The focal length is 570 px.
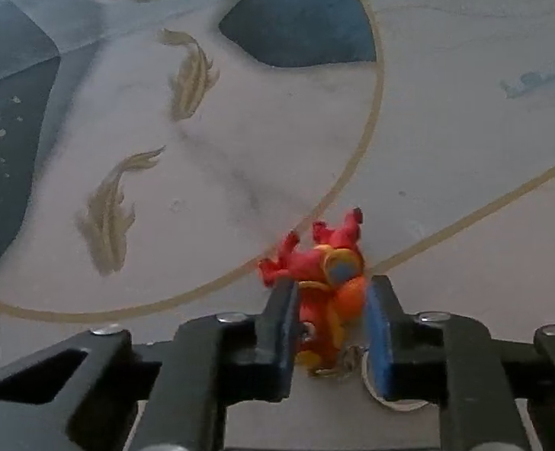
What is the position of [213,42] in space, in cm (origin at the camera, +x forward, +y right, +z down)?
(24.2, -2.9, -8.0)

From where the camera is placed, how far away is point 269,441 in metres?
0.173

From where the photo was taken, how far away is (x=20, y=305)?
18.8cm

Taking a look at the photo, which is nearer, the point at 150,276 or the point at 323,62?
the point at 150,276

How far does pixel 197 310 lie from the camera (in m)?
0.191

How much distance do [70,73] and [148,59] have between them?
35 mm

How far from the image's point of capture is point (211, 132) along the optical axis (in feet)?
0.728

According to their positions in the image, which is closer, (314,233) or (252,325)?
(252,325)

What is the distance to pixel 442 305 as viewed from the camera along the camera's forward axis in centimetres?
19.5

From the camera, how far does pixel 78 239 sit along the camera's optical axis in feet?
0.655

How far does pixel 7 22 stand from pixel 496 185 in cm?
23.6

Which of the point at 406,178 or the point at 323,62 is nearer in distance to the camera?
the point at 406,178

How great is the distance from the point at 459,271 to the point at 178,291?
10.0 centimetres

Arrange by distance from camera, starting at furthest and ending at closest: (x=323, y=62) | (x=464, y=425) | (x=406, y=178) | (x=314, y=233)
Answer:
(x=323, y=62), (x=406, y=178), (x=314, y=233), (x=464, y=425)

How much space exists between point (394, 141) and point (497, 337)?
0.087 meters

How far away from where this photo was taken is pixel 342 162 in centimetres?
21.9

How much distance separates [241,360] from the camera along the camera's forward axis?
107mm

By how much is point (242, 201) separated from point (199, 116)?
42mm

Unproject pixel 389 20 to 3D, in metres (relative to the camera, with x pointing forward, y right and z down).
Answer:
(0.254, 0.052, -0.096)

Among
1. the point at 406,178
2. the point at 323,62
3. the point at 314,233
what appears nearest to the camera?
the point at 314,233

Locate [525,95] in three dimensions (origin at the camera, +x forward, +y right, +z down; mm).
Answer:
(238, 113, -57)

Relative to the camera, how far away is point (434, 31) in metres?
0.252
